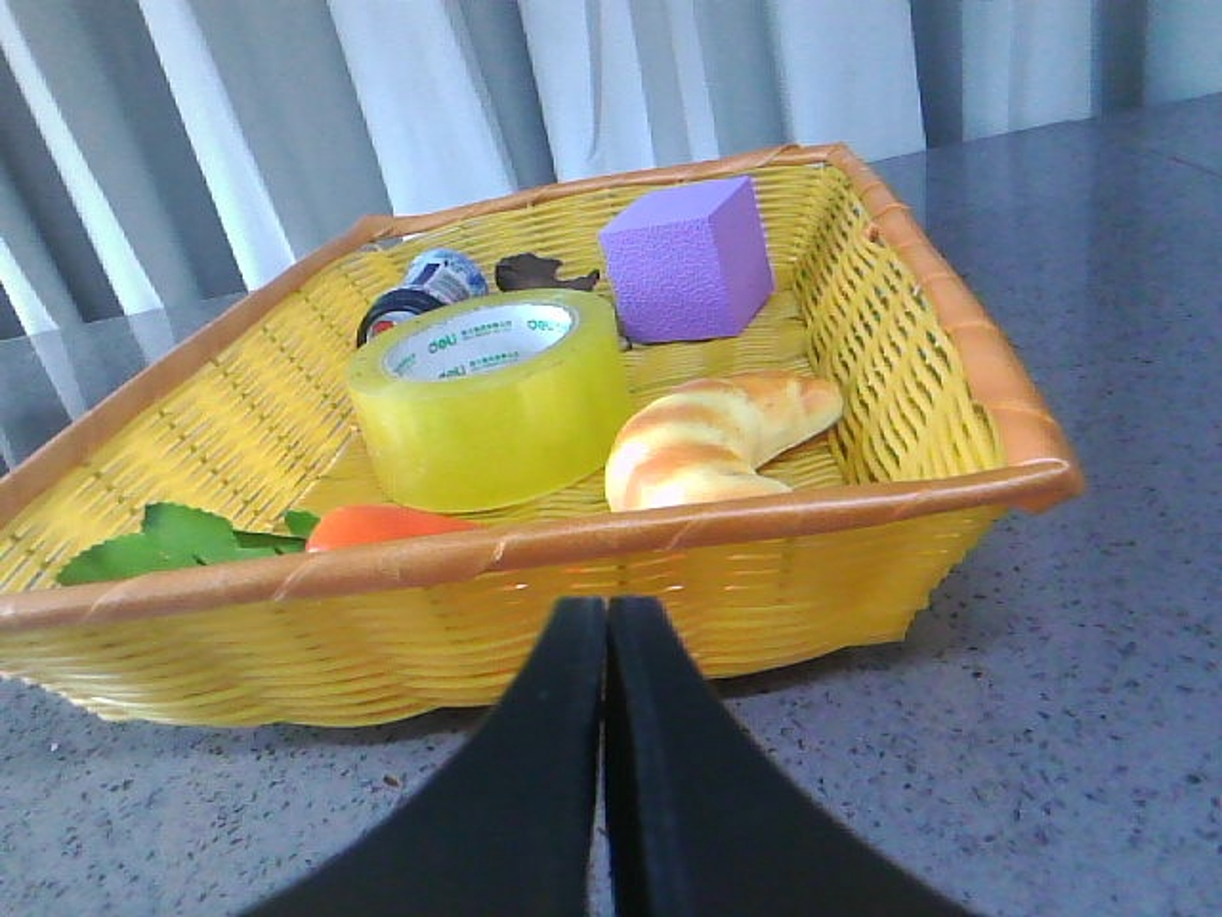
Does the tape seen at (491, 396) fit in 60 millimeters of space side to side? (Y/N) N
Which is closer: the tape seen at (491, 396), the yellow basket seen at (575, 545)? The yellow basket
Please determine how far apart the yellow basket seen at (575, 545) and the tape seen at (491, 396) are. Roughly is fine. Approx. 15 centimeters
